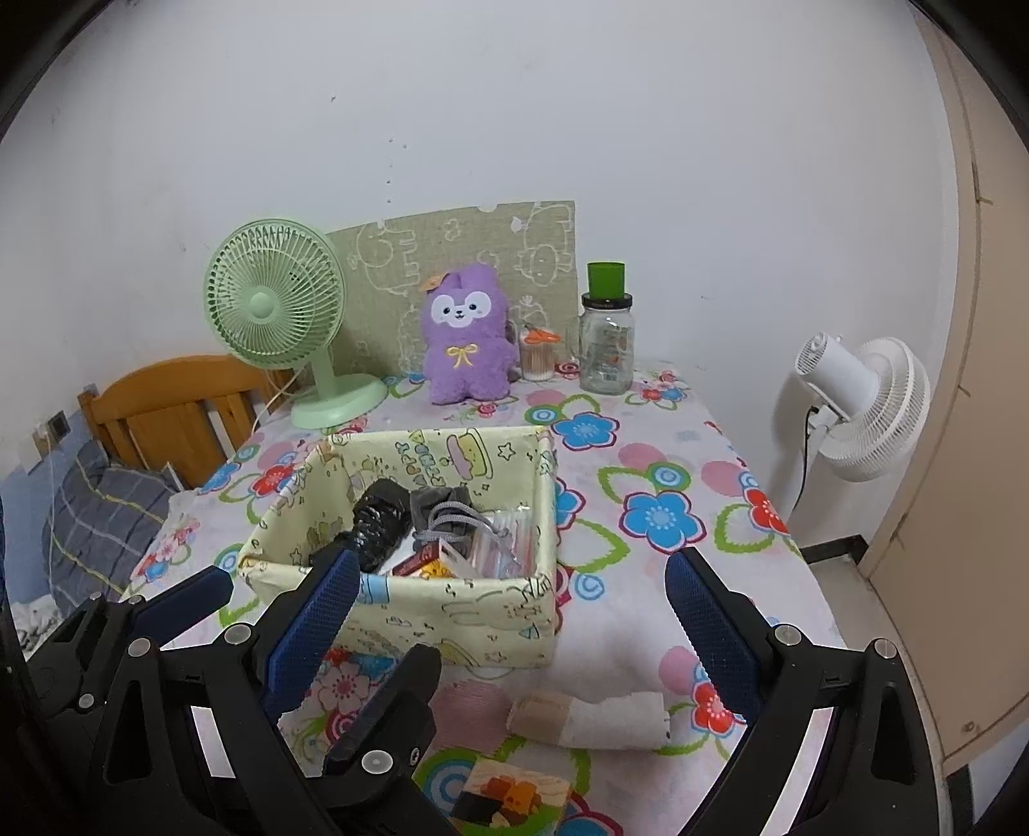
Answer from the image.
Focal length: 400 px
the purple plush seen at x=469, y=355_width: 124 millimeters
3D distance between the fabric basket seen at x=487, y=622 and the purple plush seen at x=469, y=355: 422 millimeters
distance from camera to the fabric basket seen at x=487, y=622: 200 millimeters
